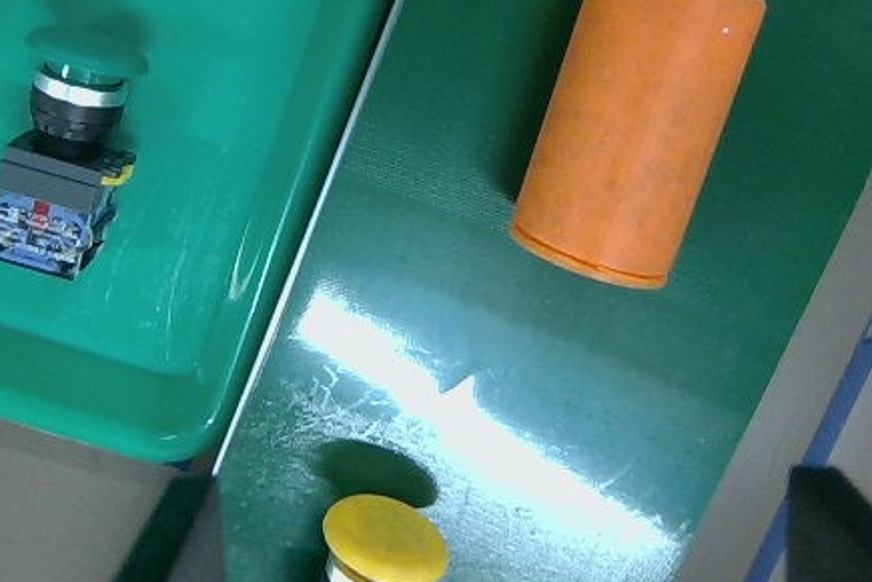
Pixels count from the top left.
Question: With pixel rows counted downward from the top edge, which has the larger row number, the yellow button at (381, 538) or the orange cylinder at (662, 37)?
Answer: The yellow button.

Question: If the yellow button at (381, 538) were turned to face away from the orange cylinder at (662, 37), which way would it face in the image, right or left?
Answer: Left.

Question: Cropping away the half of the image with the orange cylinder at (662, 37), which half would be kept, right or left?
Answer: Left.

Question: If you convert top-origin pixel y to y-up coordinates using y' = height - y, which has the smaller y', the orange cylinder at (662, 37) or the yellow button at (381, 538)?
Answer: The yellow button.

